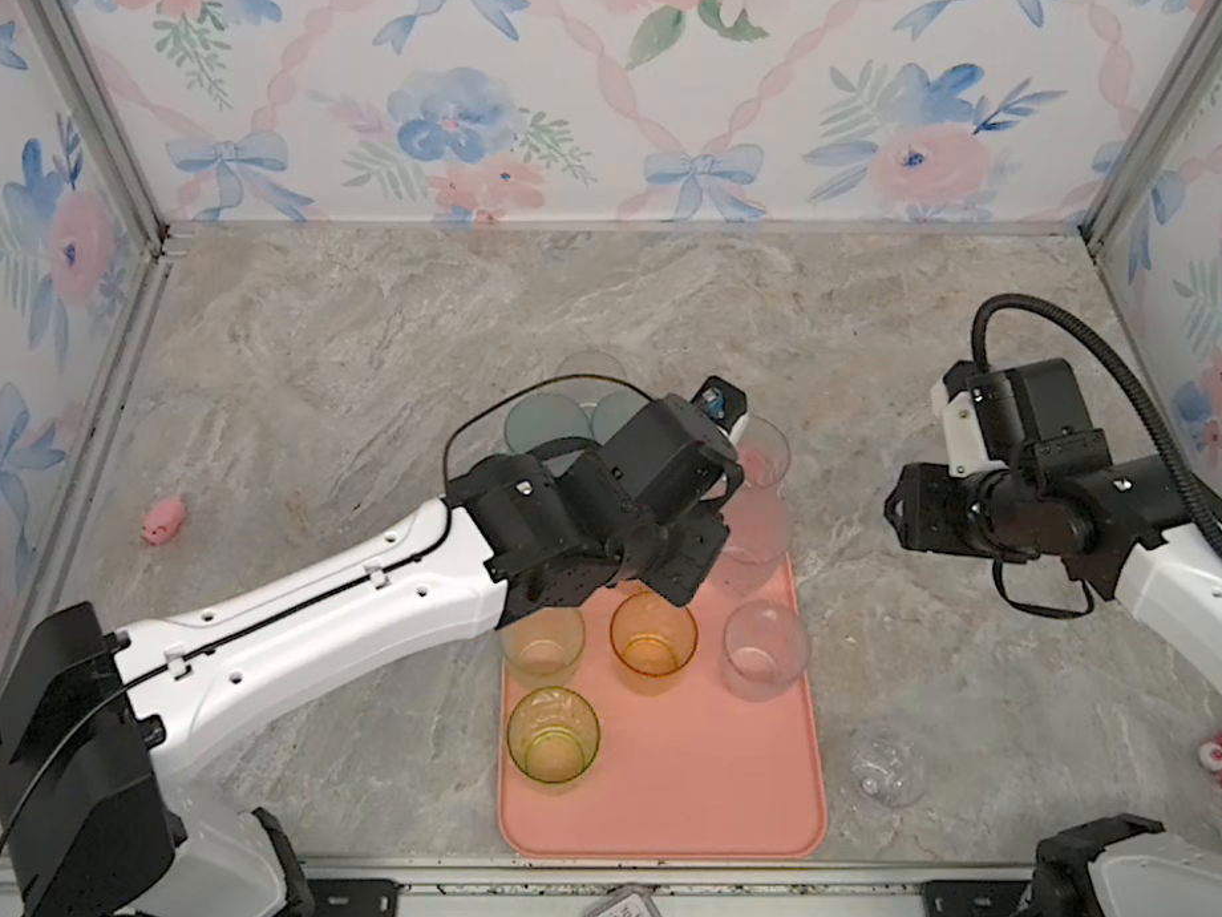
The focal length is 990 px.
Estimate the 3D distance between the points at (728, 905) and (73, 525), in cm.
71.3
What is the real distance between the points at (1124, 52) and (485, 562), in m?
0.985
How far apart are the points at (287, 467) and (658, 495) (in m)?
0.569
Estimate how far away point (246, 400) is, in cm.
107.9
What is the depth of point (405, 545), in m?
0.504
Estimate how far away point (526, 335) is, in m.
1.144
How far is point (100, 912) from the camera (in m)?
0.451
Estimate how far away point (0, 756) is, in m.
0.458
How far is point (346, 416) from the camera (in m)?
1.070
